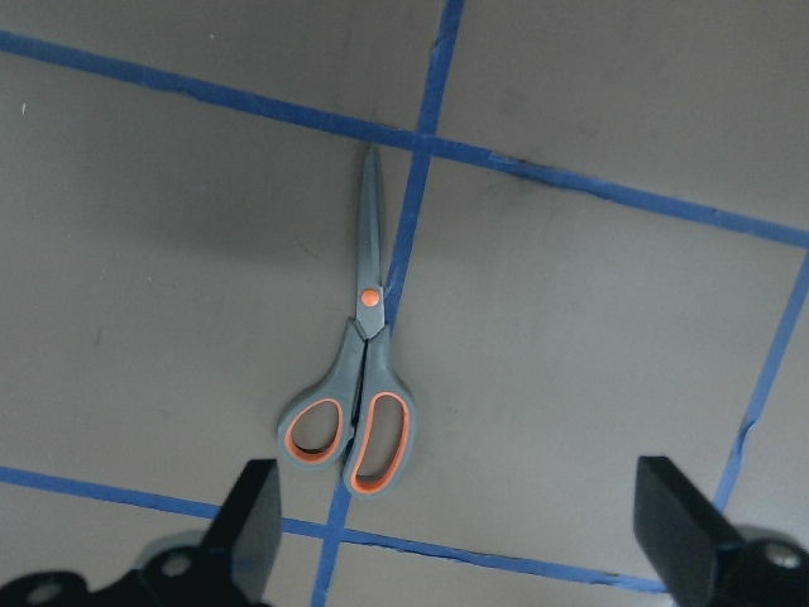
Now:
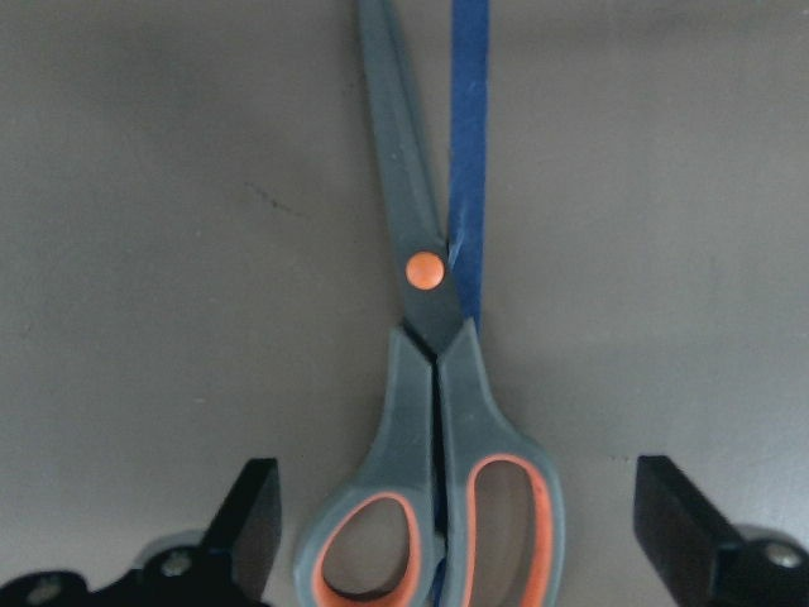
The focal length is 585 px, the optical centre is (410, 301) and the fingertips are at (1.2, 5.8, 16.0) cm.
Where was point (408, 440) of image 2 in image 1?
[346, 375]
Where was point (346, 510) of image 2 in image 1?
[308, 404]
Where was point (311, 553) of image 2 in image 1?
[288, 421]
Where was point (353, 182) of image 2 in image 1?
[344, 249]
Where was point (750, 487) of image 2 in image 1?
[520, 438]
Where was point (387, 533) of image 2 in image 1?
[327, 420]
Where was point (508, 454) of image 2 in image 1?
[393, 393]
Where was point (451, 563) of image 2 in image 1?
[355, 441]
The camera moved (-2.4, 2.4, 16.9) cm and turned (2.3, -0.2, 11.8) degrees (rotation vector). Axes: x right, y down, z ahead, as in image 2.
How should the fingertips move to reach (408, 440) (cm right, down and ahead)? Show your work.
In image 1: (346, 375)
Lens distortion: small
With the camera's turn undone = (346, 375) rotated by (-2.3, 0.2, -11.8) degrees = (367, 410)
Parallax in x = 367 - 408 = -41 px
Pixels from centre = 367 - 410 = -43 px
Depth = (focal length * move right - pixels from centre * move ahead) / parallax = (585 * (-2.4) - (-43) * 16.9) / (-41) = (-1404 - (-726.7)) / (-41) = -677.3 / (-41) = 16.5 cm
Right of the camera = (x - centre x) * depth / focal length = (408 - 410) * 16.5 / 585 = -0.1 cm
Down from the camera = (y - centre y) * depth / focal length = (440 - 301) * 16.5 / 585 = 3.9 cm
From the fingertips = (right, down, depth) - fingertips = (-0.1, 3.9, 16.5) - (1.2, 5.8, 16.0) = (-1.3, -1.9, 0.5) cm
Between the fingers? no
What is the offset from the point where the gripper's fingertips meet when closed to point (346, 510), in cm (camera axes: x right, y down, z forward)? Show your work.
In image 1: (308, 404)
Lens distortion: small
With the camera's turn undone = (308, 404) rotated by (-2.3, 0.2, -11.8) degrees = (335, 447)
Parallax in y = 447 - 510 = -63 px
Pixels from centre = 447 - 301 = 146 px
Depth = (focal length * move down - pixels from centre * move ahead) / parallax = (585 * 2.4 - 146 * 16.9) / (-63) = (1404 - 2467.4) / (-63) = -1063.4 / (-63) = 16.9 cm
Right of the camera = (x - centre x) * depth / focal length = (346 - 410) * 16.9 / 585 = -1.8 cm
Down from the camera = (y - centre y) * depth / focal length = (510 - 301) * 16.9 / 585 = 6.0 cm
From the fingertips = (right, down, depth) - fingertips = (-1.8, 6.0, 16.9) - (1.2, 5.8, 16.0) = (-3.0, 0.2, 0.9) cm
Between the fingers? maybe
